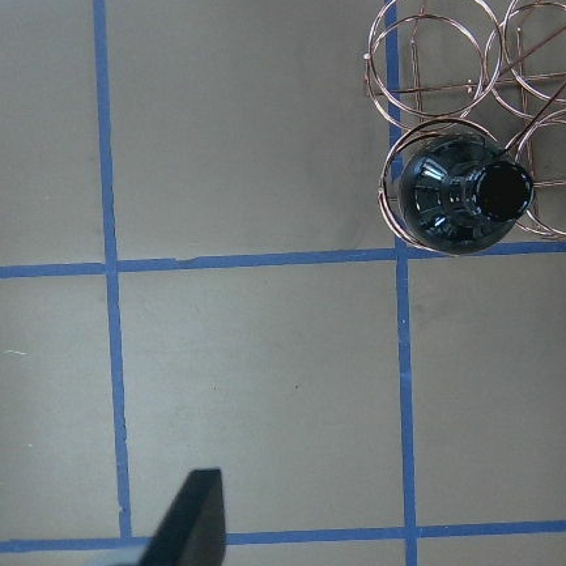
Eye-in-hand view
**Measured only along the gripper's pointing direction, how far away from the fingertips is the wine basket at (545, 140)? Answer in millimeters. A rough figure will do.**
The wine basket at (545, 140): 355 mm.

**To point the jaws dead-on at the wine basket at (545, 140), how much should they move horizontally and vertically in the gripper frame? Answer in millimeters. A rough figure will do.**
Translate 143 mm right and 122 mm up.

